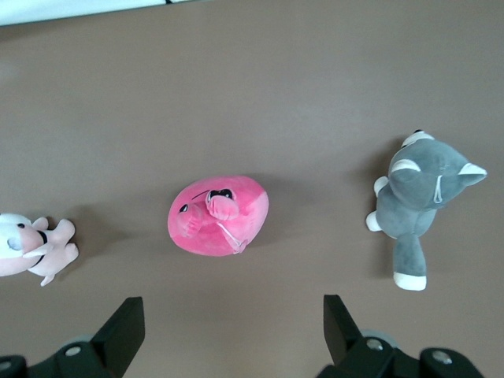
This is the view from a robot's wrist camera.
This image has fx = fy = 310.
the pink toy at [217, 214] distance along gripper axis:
0.30 m
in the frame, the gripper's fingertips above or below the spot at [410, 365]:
above
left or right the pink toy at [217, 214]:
left
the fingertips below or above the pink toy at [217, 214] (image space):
below
